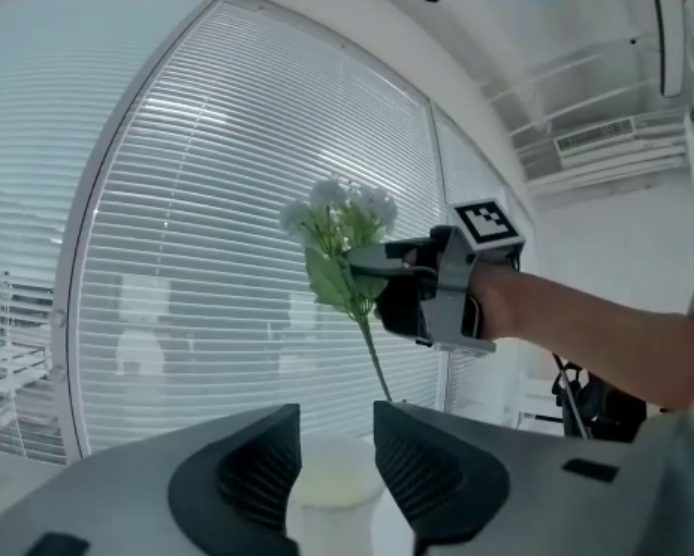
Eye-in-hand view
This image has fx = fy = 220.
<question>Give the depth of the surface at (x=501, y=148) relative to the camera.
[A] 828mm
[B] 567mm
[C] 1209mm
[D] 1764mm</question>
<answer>D</answer>
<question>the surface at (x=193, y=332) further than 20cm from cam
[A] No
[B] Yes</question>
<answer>B</answer>
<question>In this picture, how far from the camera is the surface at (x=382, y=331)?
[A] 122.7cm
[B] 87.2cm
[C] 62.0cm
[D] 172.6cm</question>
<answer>C</answer>
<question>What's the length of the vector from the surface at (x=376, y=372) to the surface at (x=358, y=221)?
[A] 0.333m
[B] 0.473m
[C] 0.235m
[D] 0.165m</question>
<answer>B</answer>
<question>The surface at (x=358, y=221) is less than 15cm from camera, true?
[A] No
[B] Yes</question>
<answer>A</answer>
